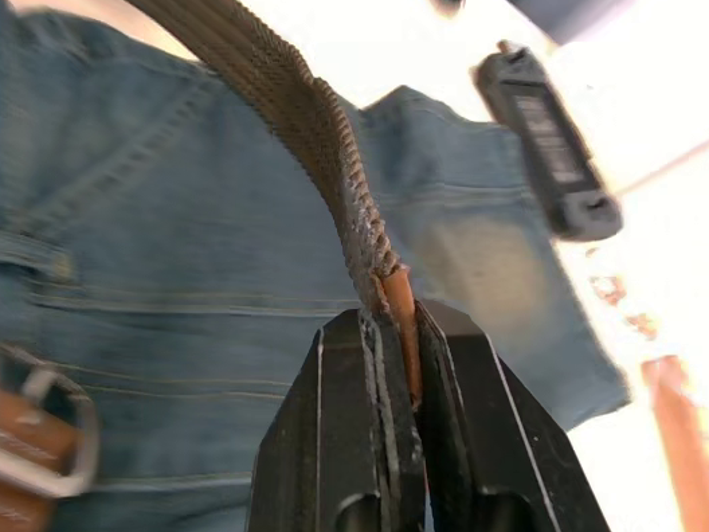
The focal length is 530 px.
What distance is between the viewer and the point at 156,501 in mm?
184

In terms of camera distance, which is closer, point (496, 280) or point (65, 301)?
point (65, 301)

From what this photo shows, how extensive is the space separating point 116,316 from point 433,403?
0.571 feet

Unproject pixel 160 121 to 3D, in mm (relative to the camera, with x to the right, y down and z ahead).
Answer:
(-98, -73, 266)

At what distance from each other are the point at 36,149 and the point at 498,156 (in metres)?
0.339

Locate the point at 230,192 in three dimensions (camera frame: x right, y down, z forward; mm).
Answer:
(-64, -38, 273)

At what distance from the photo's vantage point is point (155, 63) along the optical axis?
27.6cm

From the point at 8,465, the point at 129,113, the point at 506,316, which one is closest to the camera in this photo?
the point at 8,465

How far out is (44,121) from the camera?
22.4 cm

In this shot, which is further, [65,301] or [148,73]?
[148,73]

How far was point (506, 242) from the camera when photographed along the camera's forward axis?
404mm

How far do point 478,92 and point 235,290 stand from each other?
0.376 meters

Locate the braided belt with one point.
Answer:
(281, 89)

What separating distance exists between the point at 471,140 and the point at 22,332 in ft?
1.116

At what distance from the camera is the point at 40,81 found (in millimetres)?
229

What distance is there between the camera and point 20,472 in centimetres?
13.8

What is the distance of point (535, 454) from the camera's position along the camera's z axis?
6.1 cm

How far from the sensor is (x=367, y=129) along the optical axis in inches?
14.58
